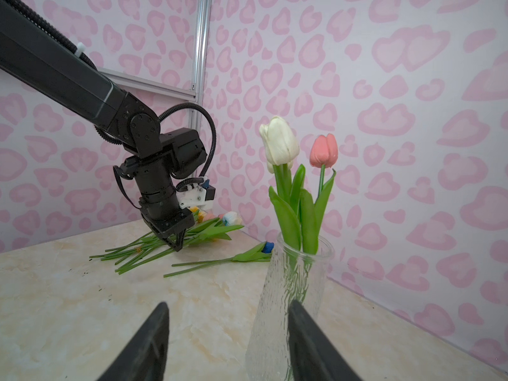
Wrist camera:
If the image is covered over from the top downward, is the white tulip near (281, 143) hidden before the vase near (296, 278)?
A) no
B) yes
B
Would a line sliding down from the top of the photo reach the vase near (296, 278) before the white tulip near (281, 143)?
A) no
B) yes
A
